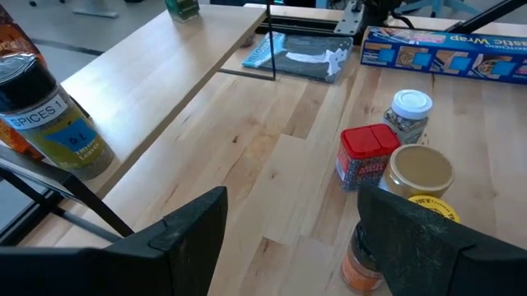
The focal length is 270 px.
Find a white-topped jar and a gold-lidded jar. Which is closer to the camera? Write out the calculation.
White-topped jar: pixel (405, 117), depth ~ 33.2 cm
Gold-lidded jar: pixel (417, 175), depth ~ 25.9 cm
Depths: 25.9 < 33.2
Closer: gold-lidded jar
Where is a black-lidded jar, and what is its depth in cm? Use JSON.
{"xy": [41, 112], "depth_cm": 18.8}
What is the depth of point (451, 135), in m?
0.43
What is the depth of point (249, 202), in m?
0.38
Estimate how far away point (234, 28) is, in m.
0.42
